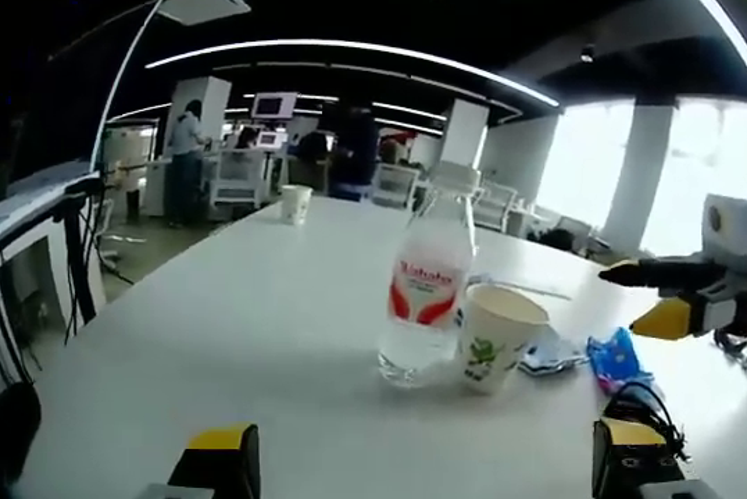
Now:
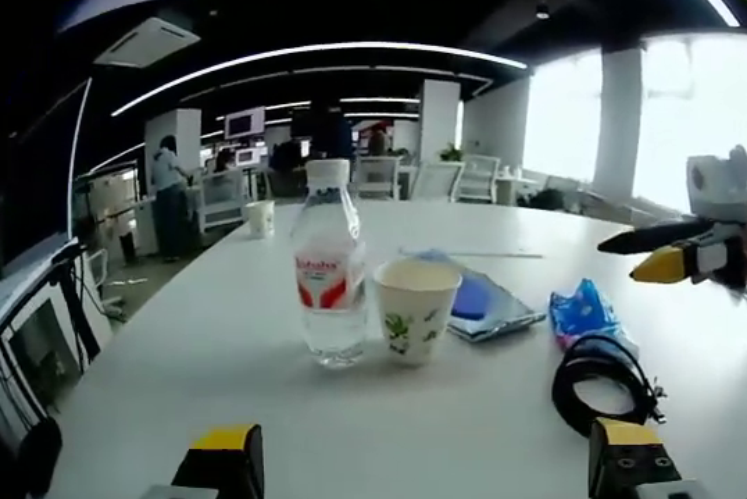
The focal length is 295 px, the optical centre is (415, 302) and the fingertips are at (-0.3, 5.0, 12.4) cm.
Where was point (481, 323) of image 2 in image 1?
[537, 358]
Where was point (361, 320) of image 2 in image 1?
[444, 340]
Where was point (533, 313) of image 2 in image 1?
[580, 354]
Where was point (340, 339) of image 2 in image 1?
[418, 357]
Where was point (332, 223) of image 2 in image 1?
[450, 235]
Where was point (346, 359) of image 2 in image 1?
[413, 377]
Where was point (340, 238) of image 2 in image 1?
[459, 252]
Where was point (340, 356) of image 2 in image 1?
[410, 374]
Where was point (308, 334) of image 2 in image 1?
[386, 346]
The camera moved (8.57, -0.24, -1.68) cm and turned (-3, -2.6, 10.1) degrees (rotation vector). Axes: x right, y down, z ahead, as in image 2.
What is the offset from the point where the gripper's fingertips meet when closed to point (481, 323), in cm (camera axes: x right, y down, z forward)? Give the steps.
In image 1: (537, 358)
Lens distortion: too large to triangulate
Depth by eye ≈ 32.7 cm
Right of the camera = (x - centre x) × depth / focal length = (481 - 415) × 32.7 / 295 = 7.3 cm
Down from the camera = (y - centre y) × depth / focal length = (323 - 302) × 32.7 / 295 = 2.3 cm
Offset = (right, down, depth) - fingertips = (7.3, 2.3, 32.7) - (-0.3, 5.0, 12.4) = (7.6, -2.7, 20.3) cm
Between the fingers? no
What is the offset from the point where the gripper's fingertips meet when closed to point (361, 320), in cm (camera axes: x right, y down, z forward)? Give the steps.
In image 1: (444, 340)
Lens distortion: small
Without the rotation = (444, 340) rotated by (3, 2.6, -10.1) degrees = (462, 318)
Shift in x = 462 - 361 = 101 px
Pixels from centre = 462 - 415 = 47 px
Depth = (focal length × move right - pixels from centre × move ahead) / shift = (295 × 8.57 - 47 × (-1.68)) / 101 = (2528.15 - (-78.96)) / 101 = 2607.11 / 101 = 25.8 cm
Right of the camera = (x - centre x) × depth / focal length = (361 - 415) × 25.8 / 295 = -4.7 cm
Down from the camera = (y - centre y) × depth / focal length = (320 - 302) × 25.8 / 295 = 1.6 cm
Offset = (right, down, depth) - fingertips = (-4.7, 1.6, 25.8) - (-0.3, 5.0, 12.4) = (-4.4, -3.4, 13.4) cm
Between the fingers? no
